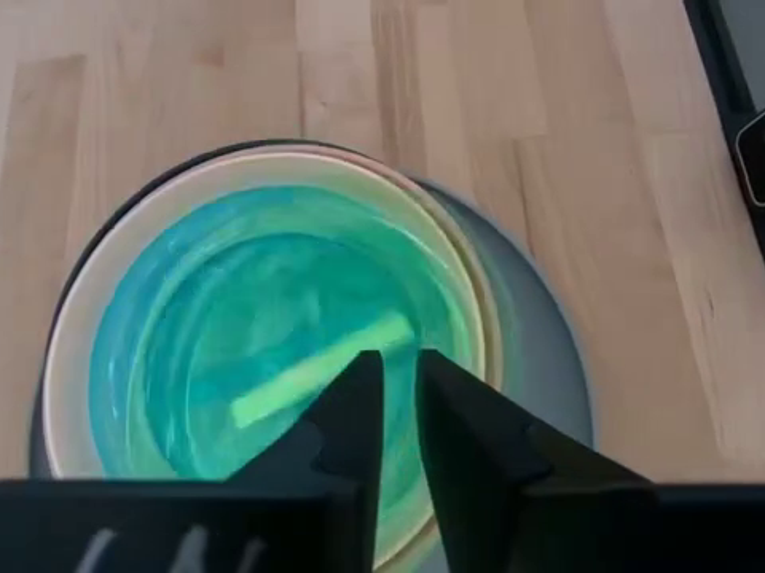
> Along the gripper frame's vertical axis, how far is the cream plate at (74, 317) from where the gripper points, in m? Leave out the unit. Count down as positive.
0.033
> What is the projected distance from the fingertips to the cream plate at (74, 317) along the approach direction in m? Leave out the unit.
0.114
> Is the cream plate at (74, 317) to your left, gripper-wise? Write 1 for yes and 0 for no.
1
